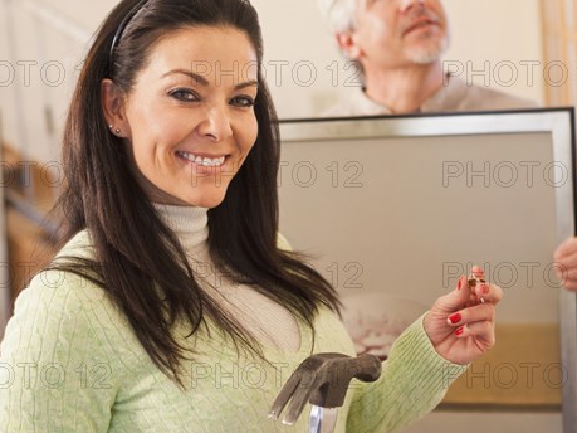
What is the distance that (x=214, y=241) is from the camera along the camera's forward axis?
152 cm

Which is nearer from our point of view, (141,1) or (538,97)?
(141,1)

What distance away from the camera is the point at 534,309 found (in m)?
2.12

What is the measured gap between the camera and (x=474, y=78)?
2659 millimetres

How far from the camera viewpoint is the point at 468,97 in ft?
7.71

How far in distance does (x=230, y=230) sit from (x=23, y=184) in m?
1.79

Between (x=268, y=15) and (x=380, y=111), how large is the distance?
0.54m

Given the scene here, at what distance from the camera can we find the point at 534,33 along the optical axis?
8.59 feet

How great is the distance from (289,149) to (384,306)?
1.36 ft

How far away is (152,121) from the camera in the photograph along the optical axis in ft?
4.45

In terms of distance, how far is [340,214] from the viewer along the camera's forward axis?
2.22 m

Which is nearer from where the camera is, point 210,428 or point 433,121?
point 210,428

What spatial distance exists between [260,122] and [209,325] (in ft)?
1.25

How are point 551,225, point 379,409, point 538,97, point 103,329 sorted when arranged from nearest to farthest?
point 103,329 → point 379,409 → point 551,225 → point 538,97

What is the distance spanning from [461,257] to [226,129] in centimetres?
92

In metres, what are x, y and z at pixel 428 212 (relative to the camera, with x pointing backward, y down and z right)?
(-2.17, -0.01, 0.31)

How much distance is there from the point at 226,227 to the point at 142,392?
357mm

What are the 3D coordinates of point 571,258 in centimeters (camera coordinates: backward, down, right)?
(-207, 9, 60)

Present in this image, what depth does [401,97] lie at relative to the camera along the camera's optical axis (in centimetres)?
238

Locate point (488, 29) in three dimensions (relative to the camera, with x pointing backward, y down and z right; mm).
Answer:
(-2633, -504, 540)

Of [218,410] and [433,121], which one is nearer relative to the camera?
[218,410]

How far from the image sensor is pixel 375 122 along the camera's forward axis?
7.11 feet

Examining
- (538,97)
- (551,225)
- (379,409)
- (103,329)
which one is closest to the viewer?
(103,329)
